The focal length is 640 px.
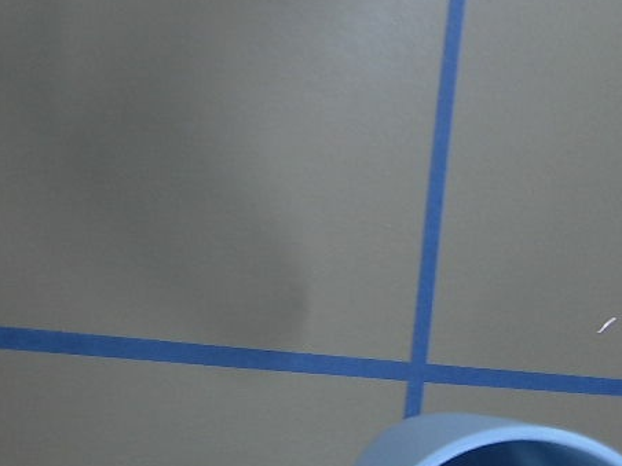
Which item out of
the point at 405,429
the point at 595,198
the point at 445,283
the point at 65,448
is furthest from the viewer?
the point at 595,198

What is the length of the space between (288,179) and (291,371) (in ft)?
0.309

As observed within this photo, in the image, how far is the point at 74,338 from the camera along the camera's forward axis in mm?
287

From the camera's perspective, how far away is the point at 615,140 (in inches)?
14.32

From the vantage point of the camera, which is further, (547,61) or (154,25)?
(547,61)

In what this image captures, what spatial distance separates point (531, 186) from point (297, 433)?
0.181 metres

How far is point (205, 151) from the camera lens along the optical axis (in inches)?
11.97

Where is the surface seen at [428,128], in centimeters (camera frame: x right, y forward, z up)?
(6.1, 33.4, 5.4)

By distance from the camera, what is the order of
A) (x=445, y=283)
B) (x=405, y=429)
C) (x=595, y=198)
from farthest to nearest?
(x=595, y=198) → (x=445, y=283) → (x=405, y=429)

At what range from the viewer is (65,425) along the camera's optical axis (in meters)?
0.285

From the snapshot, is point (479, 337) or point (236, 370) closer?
point (236, 370)

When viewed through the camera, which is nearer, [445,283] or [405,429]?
[405,429]

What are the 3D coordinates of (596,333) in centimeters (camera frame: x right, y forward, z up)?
(15.9, 35.8, -5.6)

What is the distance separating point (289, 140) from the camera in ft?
1.033

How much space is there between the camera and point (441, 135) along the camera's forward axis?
33.6cm

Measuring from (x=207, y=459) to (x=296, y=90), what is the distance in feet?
0.601

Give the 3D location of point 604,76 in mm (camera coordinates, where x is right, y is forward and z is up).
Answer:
(165, 363, 88)

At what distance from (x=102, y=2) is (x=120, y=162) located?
0.074 metres

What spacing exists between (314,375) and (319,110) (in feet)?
0.432

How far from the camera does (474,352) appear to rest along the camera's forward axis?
33.8cm

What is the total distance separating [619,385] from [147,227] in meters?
0.272

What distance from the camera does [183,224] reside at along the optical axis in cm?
30.1

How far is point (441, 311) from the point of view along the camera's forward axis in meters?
0.334
